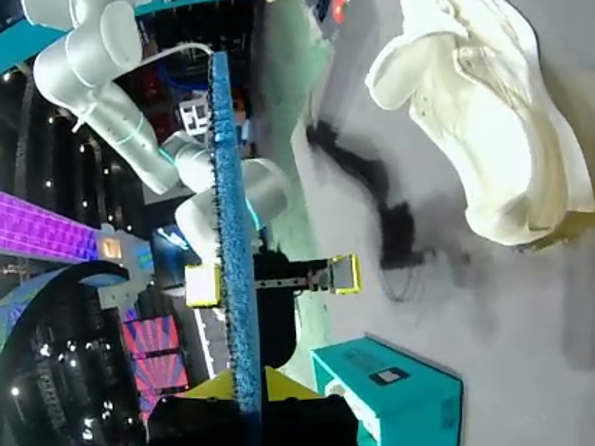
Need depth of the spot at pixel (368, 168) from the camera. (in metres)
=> About 0.55 metres from the camera.
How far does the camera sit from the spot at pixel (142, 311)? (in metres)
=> About 6.46 metres from the camera.
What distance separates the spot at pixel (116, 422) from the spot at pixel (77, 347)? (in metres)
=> My estimate is 2.11 metres.
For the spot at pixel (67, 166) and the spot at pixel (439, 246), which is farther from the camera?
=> Probably the spot at pixel (67, 166).
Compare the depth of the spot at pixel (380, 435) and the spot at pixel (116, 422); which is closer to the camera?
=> Looks like the spot at pixel (380, 435).
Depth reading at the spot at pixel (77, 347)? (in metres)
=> Roughly 4.73 metres from the viewpoint.
